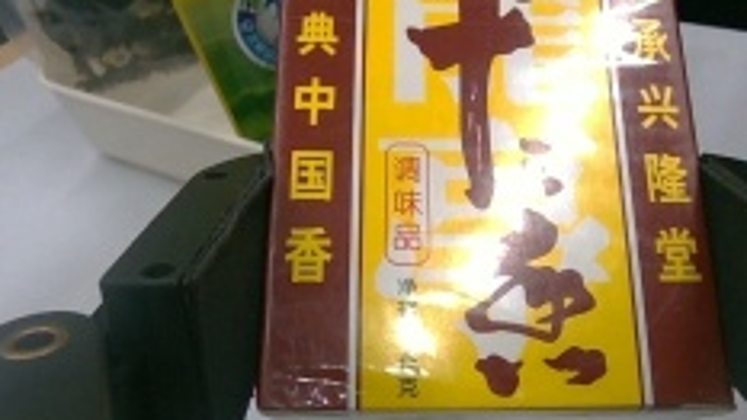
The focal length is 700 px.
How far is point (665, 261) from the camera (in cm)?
8.4
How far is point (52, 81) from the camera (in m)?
0.33
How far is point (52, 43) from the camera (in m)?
0.32
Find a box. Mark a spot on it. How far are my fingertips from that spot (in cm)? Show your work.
Where the fingertips would meet: pixel (472, 207), depth: about 10.8 cm
Box: pixel (492, 280), depth: about 8.2 cm
Ahead = object depth - fingertip depth = 8.2 - 10.8 = -2.6 cm
Right of the fingertips: about 0.1 cm
Down from the fingertips: about 1.0 cm
Straight-line distance = sqrt(ahead^2 + right^2 + down^2) = sqrt((-2.6)^2 + 0.1^2 + 1.0^2) = 2.8 cm
